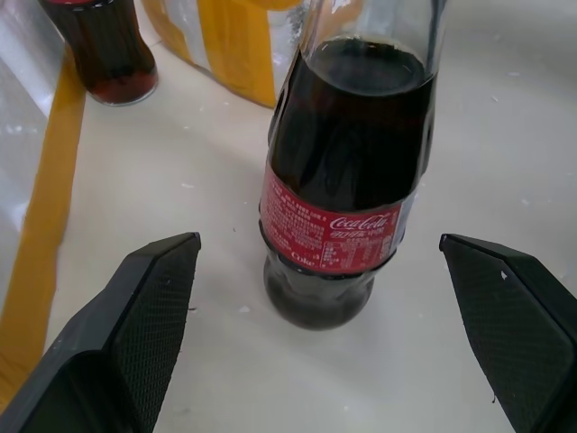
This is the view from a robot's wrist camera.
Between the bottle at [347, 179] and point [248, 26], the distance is seventeen centimetres.
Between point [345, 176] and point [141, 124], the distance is twenty-two centimetres.
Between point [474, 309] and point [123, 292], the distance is eight centimetres.
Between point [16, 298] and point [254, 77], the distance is nineteen centimetres.
